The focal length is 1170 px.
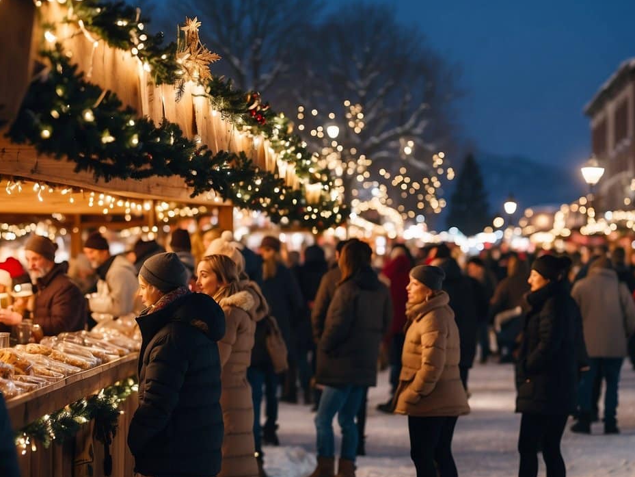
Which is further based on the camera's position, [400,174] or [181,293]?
[400,174]

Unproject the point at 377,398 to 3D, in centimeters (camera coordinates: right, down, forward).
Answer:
(85, 226, 1656)

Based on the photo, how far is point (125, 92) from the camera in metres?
5.74

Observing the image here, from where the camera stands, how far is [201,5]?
43.7 metres

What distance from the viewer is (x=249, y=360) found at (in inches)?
327

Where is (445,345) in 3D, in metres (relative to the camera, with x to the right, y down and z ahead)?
(0.92, 0.77, 8.46)

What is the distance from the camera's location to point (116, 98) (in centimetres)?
503

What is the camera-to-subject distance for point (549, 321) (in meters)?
8.92

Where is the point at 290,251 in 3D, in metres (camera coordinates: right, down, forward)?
(-0.48, 0.23, 20.69)

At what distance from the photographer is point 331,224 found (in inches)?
564

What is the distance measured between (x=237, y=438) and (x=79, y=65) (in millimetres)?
3975

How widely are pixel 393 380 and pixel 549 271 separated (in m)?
6.39

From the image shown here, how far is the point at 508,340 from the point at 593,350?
26.3 feet

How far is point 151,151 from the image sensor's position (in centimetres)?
596

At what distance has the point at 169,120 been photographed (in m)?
6.75

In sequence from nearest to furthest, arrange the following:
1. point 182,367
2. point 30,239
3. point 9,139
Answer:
point 9,139, point 182,367, point 30,239

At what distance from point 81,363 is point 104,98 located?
9.22 ft

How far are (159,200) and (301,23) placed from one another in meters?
34.1

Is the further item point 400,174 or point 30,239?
point 400,174

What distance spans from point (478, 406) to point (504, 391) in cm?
188

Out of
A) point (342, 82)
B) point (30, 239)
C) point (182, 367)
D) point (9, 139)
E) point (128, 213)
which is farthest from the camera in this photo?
point (342, 82)

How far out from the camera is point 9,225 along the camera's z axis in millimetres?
16694

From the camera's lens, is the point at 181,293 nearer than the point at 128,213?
Yes
